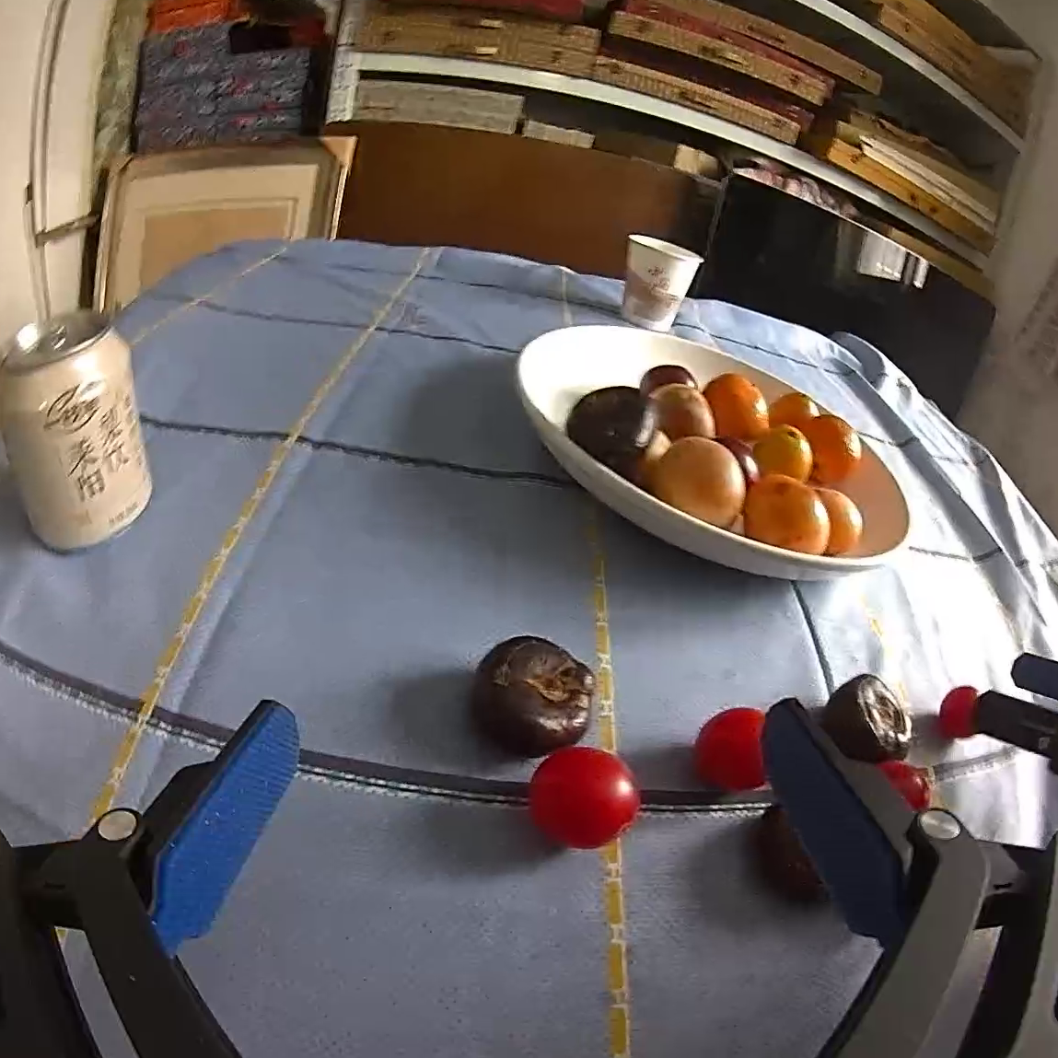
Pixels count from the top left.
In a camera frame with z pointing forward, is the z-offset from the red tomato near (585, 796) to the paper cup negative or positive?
Positive.

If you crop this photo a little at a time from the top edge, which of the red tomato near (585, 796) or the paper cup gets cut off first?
The paper cup.

